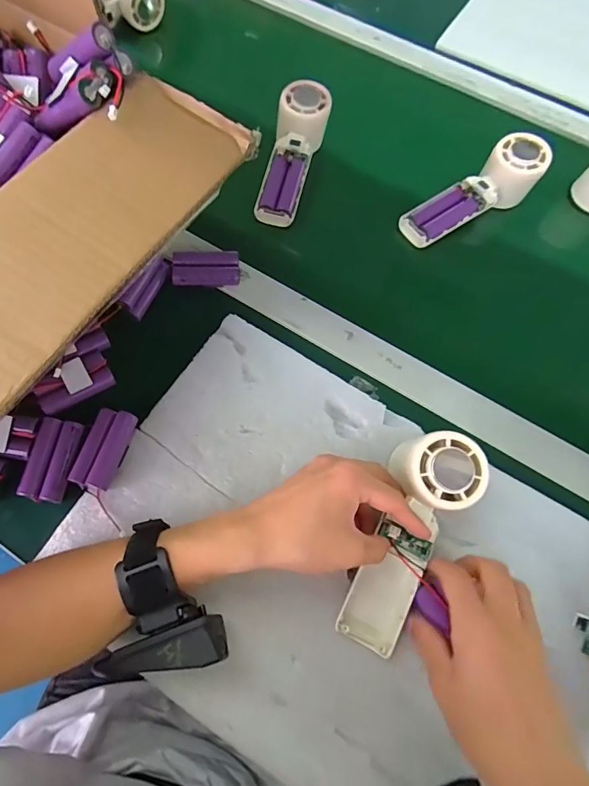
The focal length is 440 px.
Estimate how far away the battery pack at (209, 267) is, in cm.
44.5
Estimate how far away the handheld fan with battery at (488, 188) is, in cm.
48.9
